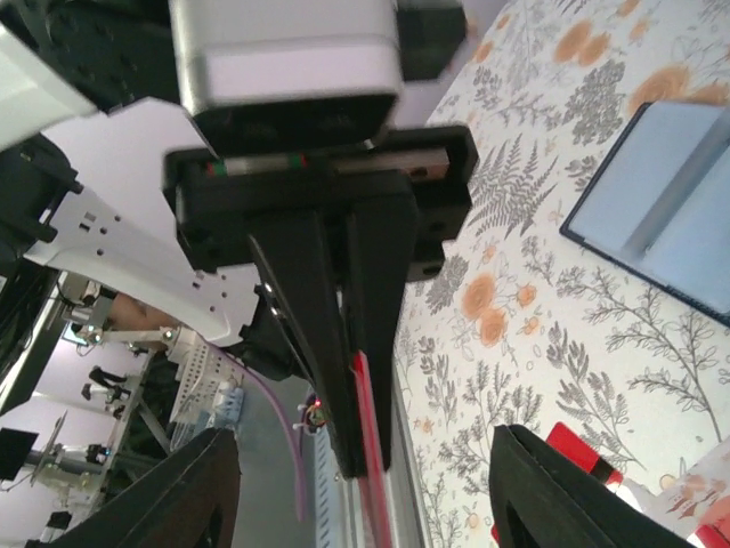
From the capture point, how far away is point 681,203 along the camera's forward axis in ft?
0.897

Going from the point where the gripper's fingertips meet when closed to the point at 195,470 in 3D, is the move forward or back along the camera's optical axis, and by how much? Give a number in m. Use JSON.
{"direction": "back", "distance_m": 0.021}

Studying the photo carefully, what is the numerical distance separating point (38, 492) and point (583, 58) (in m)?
3.726

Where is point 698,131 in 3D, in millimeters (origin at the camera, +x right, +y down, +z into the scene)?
(188, -80, 277)

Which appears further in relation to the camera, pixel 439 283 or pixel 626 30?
pixel 439 283

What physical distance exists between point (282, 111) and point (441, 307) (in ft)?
1.275

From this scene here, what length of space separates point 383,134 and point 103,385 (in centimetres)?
386.4

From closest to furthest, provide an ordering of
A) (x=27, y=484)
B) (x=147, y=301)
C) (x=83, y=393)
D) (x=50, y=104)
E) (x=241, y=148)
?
(x=241, y=148) < (x=50, y=104) < (x=147, y=301) < (x=27, y=484) < (x=83, y=393)

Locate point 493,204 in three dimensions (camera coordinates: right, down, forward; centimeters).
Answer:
(11.9, -6.4, 45.7)

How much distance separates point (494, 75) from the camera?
0.559 metres

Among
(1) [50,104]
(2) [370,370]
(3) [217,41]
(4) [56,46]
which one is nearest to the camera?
(3) [217,41]

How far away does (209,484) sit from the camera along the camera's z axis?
7.9 cm

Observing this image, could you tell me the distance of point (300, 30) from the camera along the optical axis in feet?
0.287

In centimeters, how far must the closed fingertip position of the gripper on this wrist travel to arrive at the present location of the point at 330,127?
6.7

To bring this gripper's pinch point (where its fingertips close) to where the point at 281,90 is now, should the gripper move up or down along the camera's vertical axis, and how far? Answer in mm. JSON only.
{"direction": "up", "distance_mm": 68}

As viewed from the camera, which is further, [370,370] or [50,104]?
[50,104]

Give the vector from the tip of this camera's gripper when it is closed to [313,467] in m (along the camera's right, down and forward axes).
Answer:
(-0.061, 0.188, 0.465)

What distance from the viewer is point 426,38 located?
0.311ft

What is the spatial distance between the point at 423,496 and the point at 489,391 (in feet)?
0.329

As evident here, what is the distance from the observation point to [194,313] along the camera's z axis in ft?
1.505

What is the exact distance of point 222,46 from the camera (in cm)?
8.6

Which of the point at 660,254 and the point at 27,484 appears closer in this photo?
the point at 660,254

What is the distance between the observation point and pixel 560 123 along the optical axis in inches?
16.37

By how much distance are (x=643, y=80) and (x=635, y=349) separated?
203mm

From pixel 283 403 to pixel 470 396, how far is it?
40.6 centimetres

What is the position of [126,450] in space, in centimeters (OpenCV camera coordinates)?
(-161.7, 119.2, 326.2)

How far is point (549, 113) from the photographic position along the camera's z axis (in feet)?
1.435
